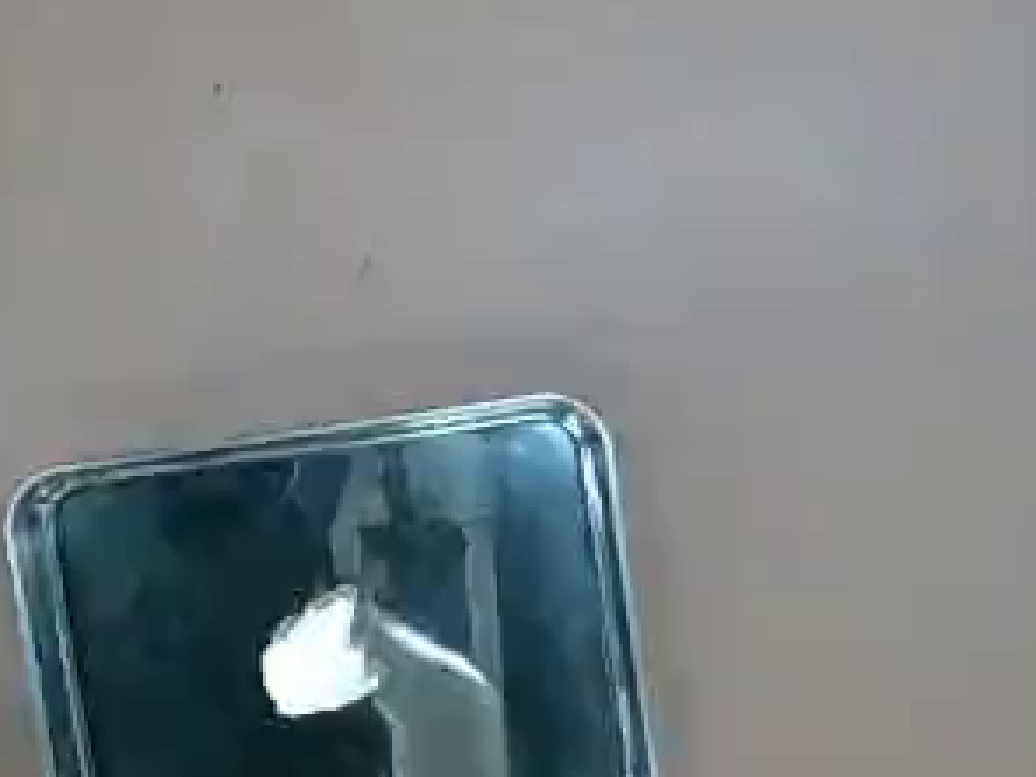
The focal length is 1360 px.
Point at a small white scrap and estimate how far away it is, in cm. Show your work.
Pixel: (316, 670)
Edges: (305, 607), (327, 713)
Apparent span = sqrt((327 - 305)^2 + (713 - 607)^2) = 108 px
Actual span: about 4.8 cm
Depth = focal length * actual span / apparent span = 1360 * 4.8 / 108 = 60.4 cm
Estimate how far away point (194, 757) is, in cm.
59.8
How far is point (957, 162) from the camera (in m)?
0.595
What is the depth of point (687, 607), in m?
0.605
